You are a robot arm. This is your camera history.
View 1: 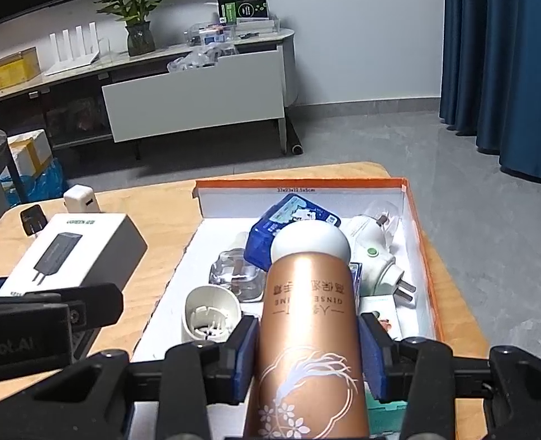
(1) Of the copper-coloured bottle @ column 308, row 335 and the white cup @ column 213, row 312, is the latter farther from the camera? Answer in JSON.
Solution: {"result": true}
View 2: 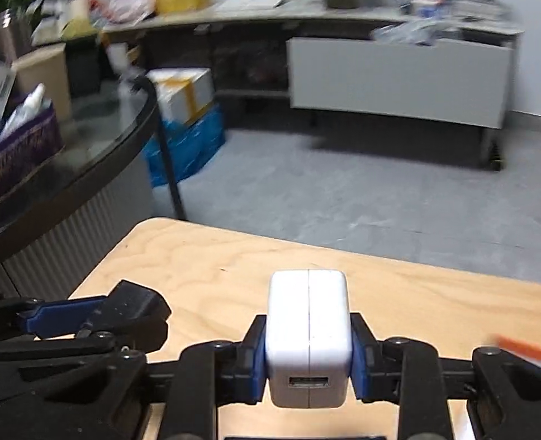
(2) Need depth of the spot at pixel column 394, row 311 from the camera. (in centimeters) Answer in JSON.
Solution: {"result_cm": 32.2}
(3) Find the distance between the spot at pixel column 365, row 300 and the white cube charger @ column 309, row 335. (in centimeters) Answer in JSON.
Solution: {"result_cm": 23.3}
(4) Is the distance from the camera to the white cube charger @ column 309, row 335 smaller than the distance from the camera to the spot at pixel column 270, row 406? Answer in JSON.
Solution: {"result": true}
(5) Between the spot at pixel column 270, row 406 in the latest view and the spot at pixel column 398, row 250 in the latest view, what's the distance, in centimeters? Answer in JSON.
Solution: {"result_cm": 75.1}
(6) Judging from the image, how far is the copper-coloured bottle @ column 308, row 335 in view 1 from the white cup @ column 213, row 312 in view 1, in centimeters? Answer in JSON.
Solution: {"result_cm": 18.1}
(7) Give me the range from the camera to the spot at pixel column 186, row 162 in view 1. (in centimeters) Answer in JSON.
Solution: {"result_cm": 163.0}
